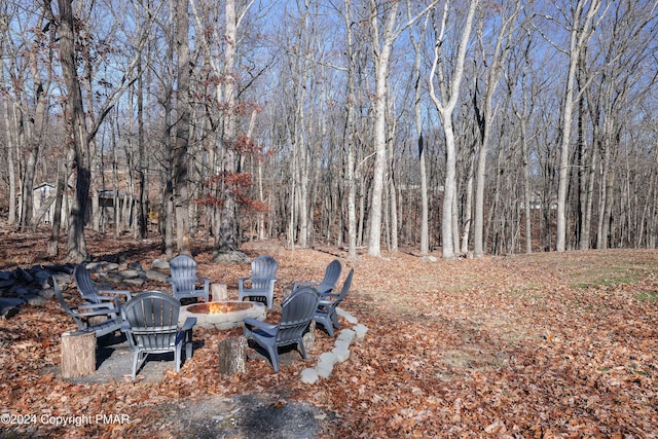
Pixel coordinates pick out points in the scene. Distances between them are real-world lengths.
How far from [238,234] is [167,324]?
56.6 ft

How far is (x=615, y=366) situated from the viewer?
5.12 meters

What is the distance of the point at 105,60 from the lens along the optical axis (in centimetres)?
1336

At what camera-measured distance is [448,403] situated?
427 centimetres

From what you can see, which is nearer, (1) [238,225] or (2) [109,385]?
(2) [109,385]

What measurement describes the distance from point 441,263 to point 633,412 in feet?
37.1

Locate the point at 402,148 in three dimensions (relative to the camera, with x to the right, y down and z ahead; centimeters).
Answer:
(547, -528, 3012)

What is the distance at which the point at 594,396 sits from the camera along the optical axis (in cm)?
438

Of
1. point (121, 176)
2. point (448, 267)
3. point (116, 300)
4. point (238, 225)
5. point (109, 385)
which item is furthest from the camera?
point (121, 176)

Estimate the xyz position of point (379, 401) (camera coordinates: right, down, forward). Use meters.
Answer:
(0.54, 1.91, 4.25)

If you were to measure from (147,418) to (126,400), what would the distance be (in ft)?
1.61

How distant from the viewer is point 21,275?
25.3 feet

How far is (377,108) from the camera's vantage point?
1539cm

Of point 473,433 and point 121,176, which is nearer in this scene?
point 473,433

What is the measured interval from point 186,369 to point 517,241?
96.2ft

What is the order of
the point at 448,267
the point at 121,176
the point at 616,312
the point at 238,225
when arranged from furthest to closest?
the point at 121,176, the point at 238,225, the point at 448,267, the point at 616,312

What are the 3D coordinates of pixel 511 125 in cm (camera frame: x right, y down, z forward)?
(1209, -620, 2681)

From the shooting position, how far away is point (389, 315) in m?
8.02

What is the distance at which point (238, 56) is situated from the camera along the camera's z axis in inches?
618

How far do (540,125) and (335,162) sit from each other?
536 inches

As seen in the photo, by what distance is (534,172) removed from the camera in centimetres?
3666

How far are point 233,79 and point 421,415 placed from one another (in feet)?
39.2

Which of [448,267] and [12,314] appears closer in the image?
[12,314]
